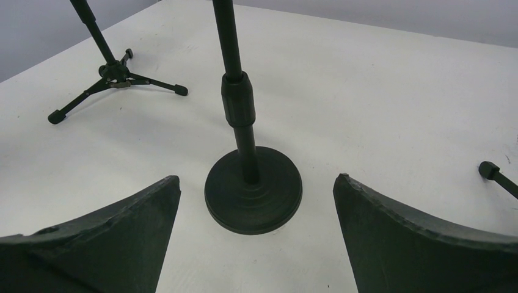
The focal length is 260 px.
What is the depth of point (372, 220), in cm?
9.9
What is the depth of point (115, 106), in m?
0.429
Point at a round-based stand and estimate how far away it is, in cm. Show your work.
Location: (250, 209)
Edge pixels: (205, 199), (301, 183)
Apparent size = sqrt((301 - 205)^2 + (199 - 183)^2) = 97 px
Physical size: about 10.7 cm
Distance = focal length * physical size / apparent size = 260 * 10.7 / 97 = 28.7 cm
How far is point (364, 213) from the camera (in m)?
0.107
